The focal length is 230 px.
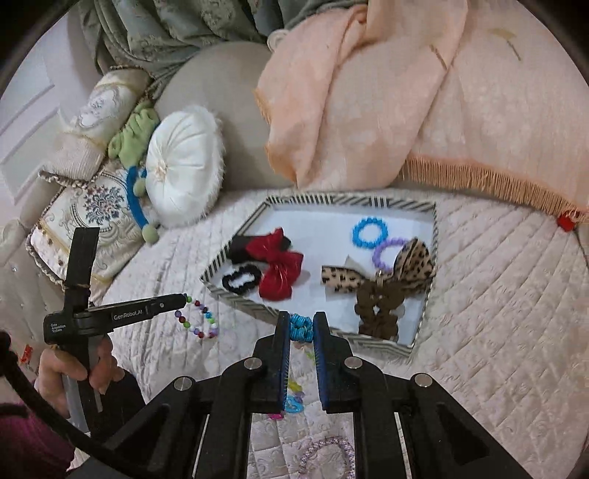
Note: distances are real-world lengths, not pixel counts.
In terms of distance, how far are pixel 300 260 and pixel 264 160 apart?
0.40 metres

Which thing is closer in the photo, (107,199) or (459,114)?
(459,114)

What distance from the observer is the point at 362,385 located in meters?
0.06

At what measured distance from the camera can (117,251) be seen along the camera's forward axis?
2.025ft

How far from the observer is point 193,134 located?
1.641 feet

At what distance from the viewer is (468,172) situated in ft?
0.95

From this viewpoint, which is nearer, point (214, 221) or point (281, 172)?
point (281, 172)

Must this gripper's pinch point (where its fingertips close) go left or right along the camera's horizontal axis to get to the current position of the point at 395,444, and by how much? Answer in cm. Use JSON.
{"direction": "right", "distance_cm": 2.3}

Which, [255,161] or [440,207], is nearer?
[440,207]

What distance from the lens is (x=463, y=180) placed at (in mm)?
302

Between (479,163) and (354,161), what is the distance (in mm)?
241

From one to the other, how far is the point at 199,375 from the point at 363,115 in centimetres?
49.7

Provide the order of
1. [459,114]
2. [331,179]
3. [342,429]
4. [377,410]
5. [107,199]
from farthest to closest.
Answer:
1. [107,199]
2. [331,179]
3. [459,114]
4. [342,429]
5. [377,410]

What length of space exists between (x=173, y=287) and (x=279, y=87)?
0.50 meters

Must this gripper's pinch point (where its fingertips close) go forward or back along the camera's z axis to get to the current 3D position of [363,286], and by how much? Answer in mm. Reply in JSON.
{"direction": "forward", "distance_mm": 128}

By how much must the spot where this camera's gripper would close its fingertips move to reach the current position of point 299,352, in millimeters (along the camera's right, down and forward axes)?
(2, 71, 126)

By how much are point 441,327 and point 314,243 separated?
234 millimetres

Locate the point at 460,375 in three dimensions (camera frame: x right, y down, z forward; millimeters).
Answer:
(168, 117, 166)

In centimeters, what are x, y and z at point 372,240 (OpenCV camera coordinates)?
(11.7, -3.3, 33.4)

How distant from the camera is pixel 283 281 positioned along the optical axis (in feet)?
1.03

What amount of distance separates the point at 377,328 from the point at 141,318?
0.23 meters

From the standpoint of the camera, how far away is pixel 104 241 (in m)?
0.58

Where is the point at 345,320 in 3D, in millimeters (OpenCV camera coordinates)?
(59, 71, 262)

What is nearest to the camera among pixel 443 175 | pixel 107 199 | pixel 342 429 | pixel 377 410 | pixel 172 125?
pixel 377 410

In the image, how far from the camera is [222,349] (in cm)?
29.0

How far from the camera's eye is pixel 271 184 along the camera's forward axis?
0.63m

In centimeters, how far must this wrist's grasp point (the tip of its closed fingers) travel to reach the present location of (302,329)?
0.9
